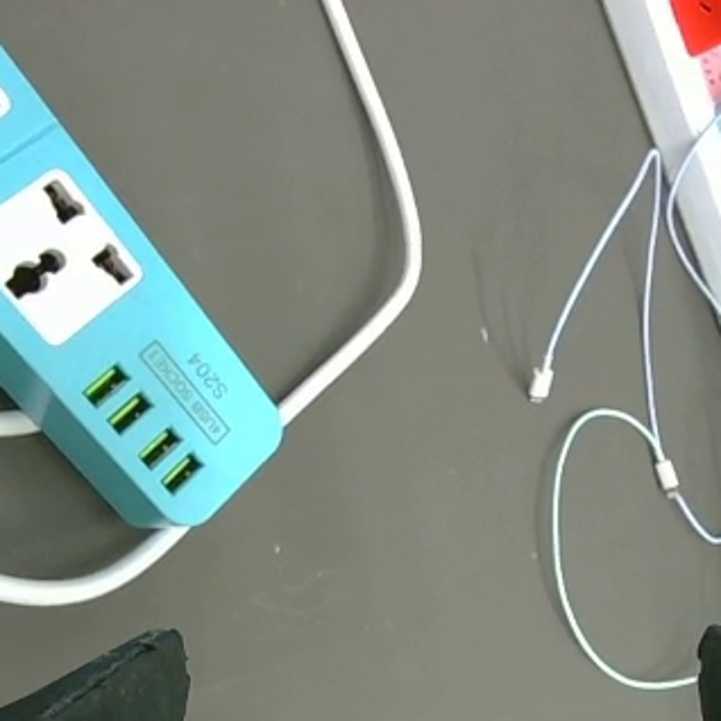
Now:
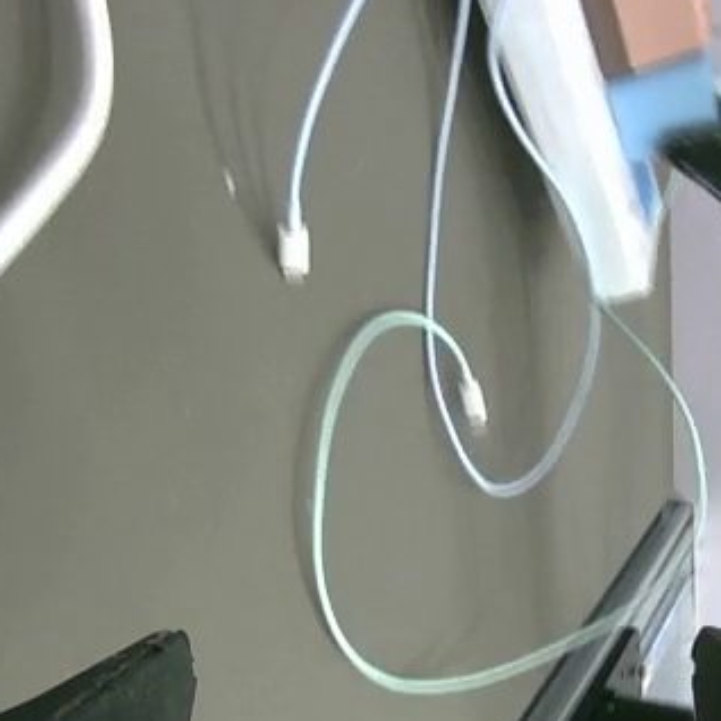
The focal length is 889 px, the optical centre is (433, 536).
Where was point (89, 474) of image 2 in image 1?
[390, 491]
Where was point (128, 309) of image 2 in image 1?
[418, 399]
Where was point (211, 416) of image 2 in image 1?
[466, 474]
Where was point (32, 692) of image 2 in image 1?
[347, 614]
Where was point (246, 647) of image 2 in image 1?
[483, 641]
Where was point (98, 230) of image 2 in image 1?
[405, 352]
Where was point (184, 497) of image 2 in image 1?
[446, 522]
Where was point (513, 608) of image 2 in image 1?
out of view
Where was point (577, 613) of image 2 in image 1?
out of view
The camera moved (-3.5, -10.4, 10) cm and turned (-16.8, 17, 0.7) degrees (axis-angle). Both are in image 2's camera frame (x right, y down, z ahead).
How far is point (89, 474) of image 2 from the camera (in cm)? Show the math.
Same point in image 1: (390, 491)
Lens distortion: small
With the camera's turn undone = (390, 491) rotated by (16.8, -17, -0.7) degrees = (97, 206)
Shift in y = 206 − 474 = -268 px
Pixels from centre = 206 − 536 = -330 px
Depth = (focal length × move down − pixels from centre × move ahead) / shift = (889 × (-10.4) − (-330) × 10) / (-268) = (-9245.6 − (-3300)) / (-268) = -5945.6 / (-268) = 22.2 cm
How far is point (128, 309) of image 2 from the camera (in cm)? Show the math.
Same point in image 1: (418, 399)
Lens distortion: small
With the camera's turn undone = (418, 399) rotated by (16.8, -17, -0.7) degrees = (123, 95)
Shift in y = 95 − 309 = -214 px
Pixels from centre = 95 − 536 = -441 px
Depth = (focal length × move down − pixels from centre × move ahead) / shift = (889 × (-10.4) − (-441) × 10) / (-214) = (-9245.6 − (-4410)) / (-214) = -4835.6 / (-214) = 22.6 cm
